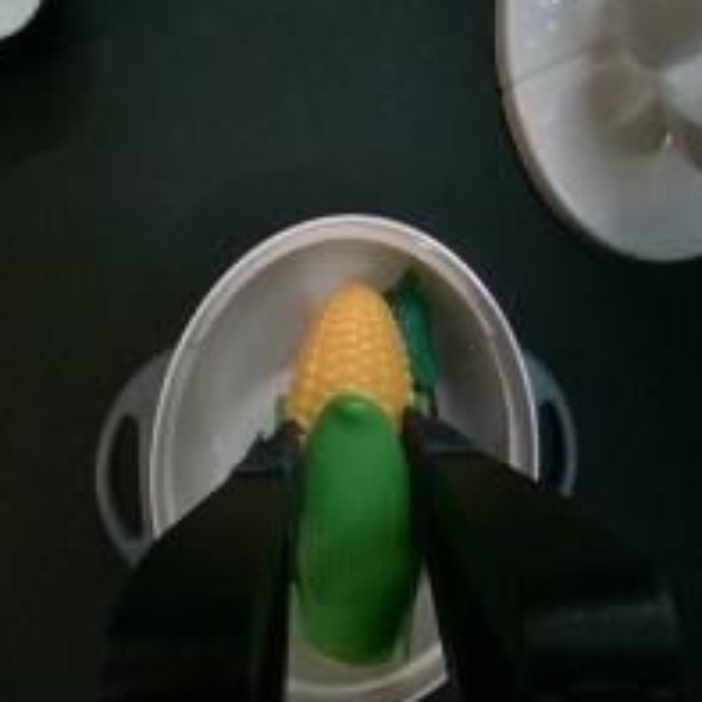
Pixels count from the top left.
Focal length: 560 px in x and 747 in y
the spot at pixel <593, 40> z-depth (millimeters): 209
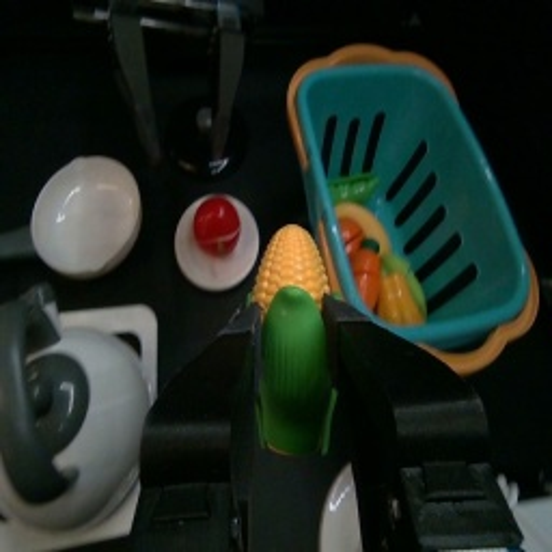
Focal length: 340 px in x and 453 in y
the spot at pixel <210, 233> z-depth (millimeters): 365
